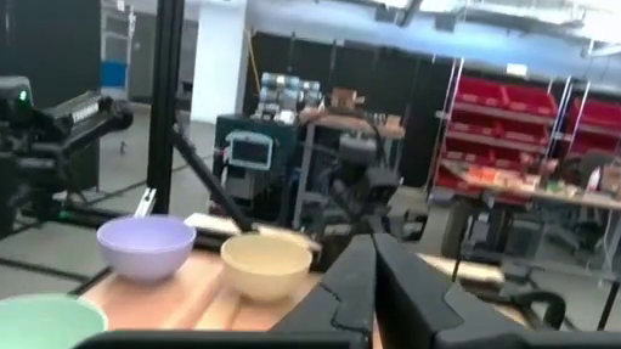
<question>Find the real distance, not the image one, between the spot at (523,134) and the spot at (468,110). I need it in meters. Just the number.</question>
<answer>0.660</answer>
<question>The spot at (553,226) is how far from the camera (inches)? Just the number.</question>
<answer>156.8</answer>
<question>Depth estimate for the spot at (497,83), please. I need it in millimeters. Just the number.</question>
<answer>4241</answer>
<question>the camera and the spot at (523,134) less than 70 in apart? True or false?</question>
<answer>false</answer>
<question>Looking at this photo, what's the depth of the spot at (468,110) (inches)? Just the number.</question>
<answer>169.1</answer>
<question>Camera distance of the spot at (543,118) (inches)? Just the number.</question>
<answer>164.1</answer>
